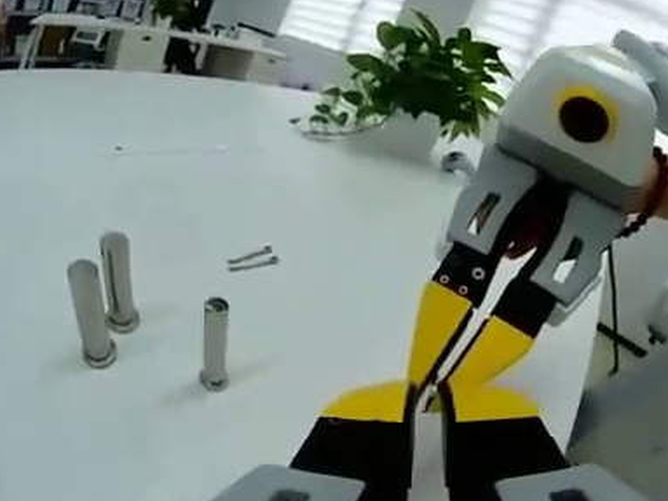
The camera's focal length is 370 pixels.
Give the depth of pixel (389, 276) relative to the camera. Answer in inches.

14.9 inches

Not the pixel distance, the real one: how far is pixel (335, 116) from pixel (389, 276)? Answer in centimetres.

48.8 centimetres

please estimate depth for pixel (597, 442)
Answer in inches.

8.6 inches

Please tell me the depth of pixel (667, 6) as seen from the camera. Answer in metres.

1.184 metres

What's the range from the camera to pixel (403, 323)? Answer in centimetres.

31.5 centimetres

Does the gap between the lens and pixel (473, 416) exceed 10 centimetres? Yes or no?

no

